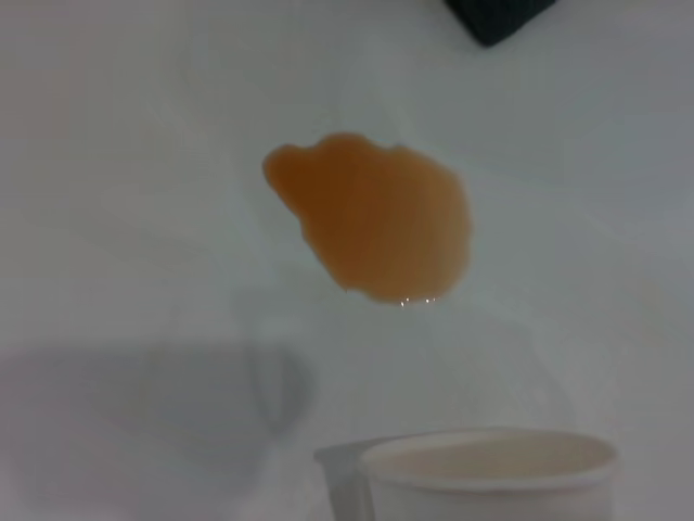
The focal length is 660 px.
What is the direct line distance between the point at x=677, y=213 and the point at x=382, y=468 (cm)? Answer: 15.4 cm
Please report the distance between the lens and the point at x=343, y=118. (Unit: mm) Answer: 261 mm
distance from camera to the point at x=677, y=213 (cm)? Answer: 26.5 cm
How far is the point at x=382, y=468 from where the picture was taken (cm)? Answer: 22.6 cm
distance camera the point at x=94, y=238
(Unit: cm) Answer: 23.9 cm
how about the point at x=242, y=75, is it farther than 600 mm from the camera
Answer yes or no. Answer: No
